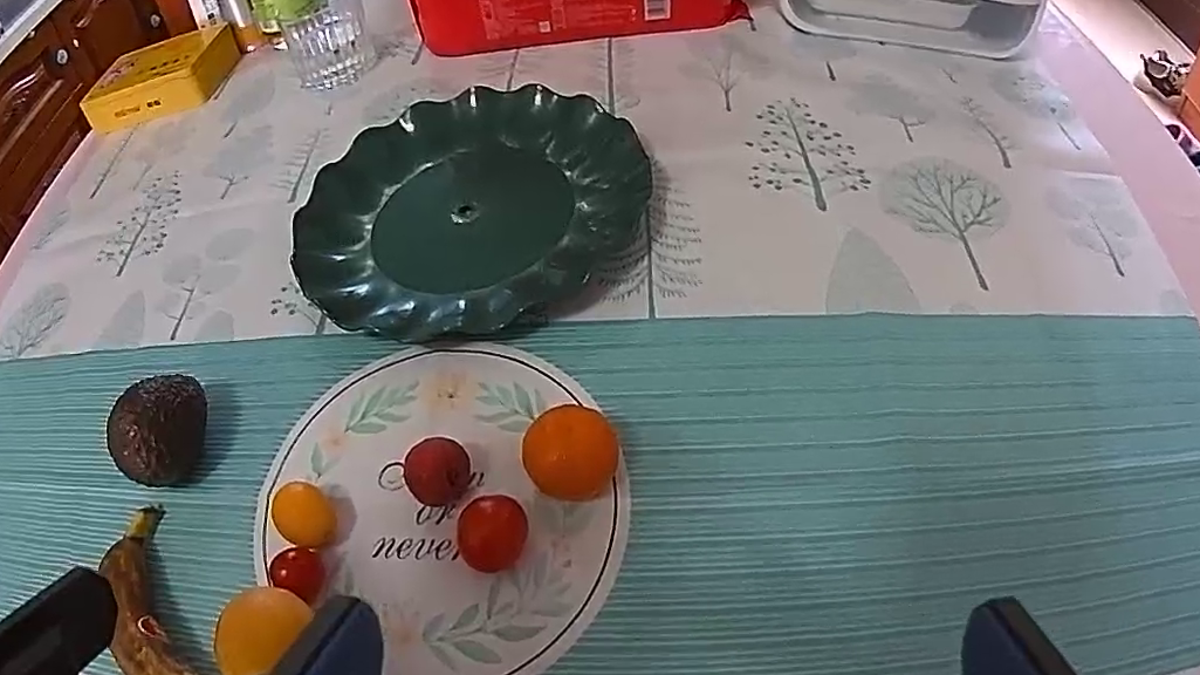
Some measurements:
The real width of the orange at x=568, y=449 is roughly 4.5 cm.
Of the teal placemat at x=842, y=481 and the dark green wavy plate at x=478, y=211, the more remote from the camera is the dark green wavy plate.
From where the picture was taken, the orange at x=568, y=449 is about 32.5 cm away.
